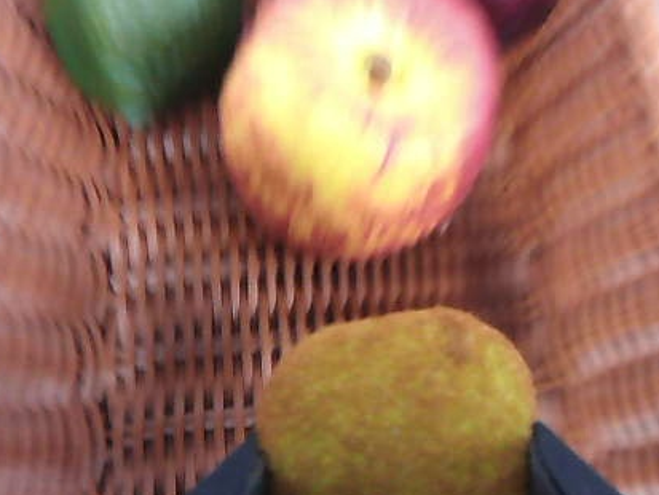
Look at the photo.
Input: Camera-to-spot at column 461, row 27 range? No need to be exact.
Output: ~7 in.
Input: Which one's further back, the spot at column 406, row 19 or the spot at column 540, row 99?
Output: The spot at column 540, row 99.
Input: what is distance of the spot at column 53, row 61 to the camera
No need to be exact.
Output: ~9 in.
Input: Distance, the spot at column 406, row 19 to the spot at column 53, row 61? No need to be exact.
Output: ~4 in.
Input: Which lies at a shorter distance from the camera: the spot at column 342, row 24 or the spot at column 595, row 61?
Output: The spot at column 342, row 24.
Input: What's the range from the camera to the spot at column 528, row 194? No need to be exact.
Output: ~9 in.
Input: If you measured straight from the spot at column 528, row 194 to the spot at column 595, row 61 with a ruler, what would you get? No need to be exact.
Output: ~2 in.
